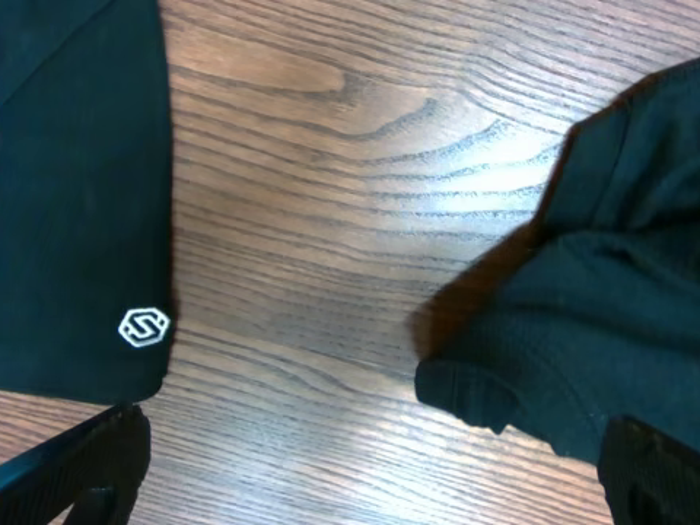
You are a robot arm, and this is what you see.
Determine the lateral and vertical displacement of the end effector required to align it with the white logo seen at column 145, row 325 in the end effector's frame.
left: 3.9 inches, then down: 1.6 inches

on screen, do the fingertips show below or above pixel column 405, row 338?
below

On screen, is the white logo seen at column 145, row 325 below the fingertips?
no

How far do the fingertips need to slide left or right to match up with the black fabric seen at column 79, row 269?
left: 5.1 inches

